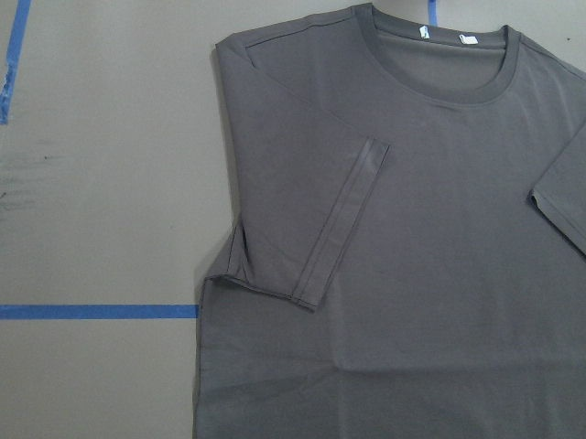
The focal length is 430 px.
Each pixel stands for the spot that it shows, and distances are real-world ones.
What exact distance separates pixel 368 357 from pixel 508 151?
26.2 centimetres

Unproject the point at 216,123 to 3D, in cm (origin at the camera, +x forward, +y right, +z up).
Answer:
(37.2, -6.7, 8.6)

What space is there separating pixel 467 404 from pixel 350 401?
0.324 ft

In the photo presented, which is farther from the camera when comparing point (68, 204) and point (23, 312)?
point (68, 204)

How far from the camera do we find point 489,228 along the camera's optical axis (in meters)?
0.401

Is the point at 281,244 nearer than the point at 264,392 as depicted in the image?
No

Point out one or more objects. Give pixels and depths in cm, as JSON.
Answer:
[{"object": "brown desk", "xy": [101, 182], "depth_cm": 33.4}]

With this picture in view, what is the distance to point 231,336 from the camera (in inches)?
12.60

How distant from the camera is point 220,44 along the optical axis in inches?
15.61

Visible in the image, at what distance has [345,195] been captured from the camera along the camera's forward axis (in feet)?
1.237

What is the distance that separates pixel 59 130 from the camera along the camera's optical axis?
13.33 inches

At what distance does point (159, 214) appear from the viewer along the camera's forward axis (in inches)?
13.25

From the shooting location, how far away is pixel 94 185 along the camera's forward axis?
33.2 centimetres

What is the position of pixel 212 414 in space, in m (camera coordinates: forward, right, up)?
(0.301, -0.057, -0.137)

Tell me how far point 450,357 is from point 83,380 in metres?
0.279

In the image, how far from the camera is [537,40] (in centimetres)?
49.9

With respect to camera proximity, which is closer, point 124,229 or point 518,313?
point 124,229

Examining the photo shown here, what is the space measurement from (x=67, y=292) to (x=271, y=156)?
19.2 cm
